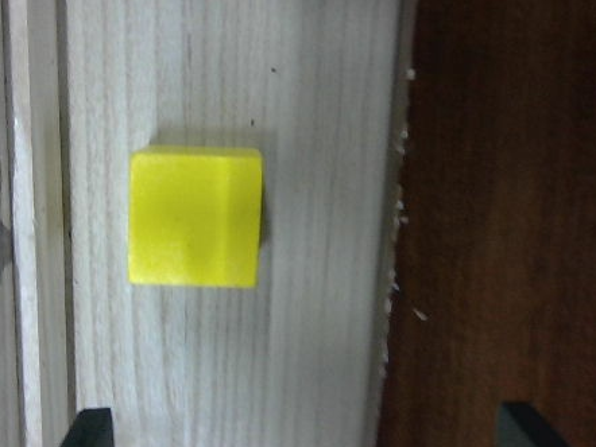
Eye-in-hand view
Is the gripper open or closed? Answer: It is open.
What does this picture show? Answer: A bright yellow block sits on a pale wood-grain surface beside a dark brown wooden area, with two dark gripper tips at the bottom edge.
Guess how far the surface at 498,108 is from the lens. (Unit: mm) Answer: ~197 mm
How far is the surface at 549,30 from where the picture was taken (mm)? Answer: ~194 mm
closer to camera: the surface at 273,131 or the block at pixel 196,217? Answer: the block at pixel 196,217
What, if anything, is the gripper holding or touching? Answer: The gripper isn't holding anything.
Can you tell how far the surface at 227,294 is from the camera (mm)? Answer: ~288 mm
